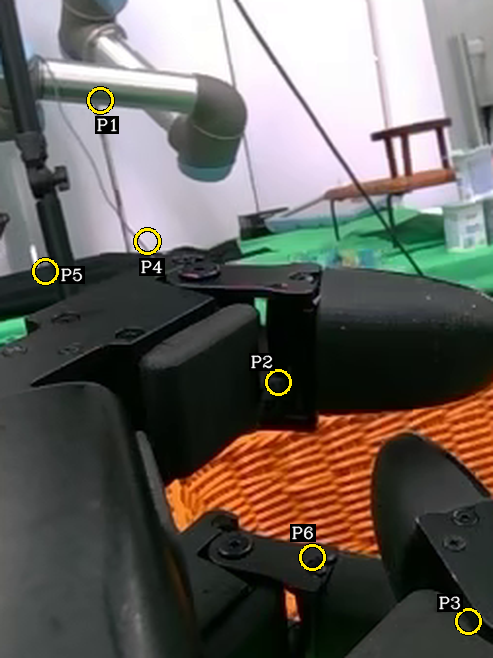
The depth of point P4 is 1.99 metres.
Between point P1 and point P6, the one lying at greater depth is point P1.
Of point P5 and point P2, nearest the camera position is point P2.
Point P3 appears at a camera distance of 0.09 metres.
